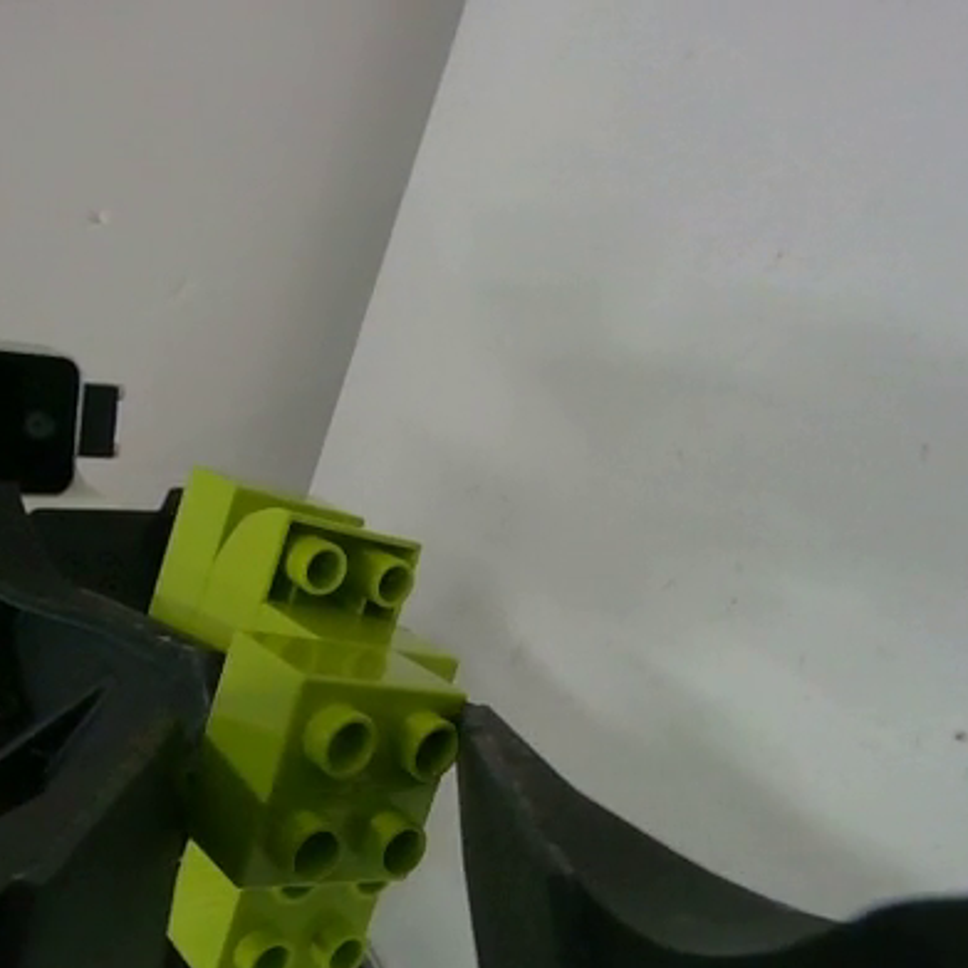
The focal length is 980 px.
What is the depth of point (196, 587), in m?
0.183
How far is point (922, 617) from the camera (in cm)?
24.0
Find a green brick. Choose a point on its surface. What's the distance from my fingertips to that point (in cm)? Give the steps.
Where the fingertips would meet: at (321, 728), depth ~ 14.9 cm
Green brick: at (332, 736), depth ~ 13.5 cm
Ahead = object depth - fingertip depth = 13.5 - 14.9 = -1.4 cm
Right of the fingertips ~ 0.2 cm
Down from the fingertips ~ -0.1 cm
Total distance = sqrt(ahead**2 + right**2 + down**2) = sqrt((-1.4)**2 + 0.2**2 + (-0.1)**2) = 1.4 cm
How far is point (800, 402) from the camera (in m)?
0.288
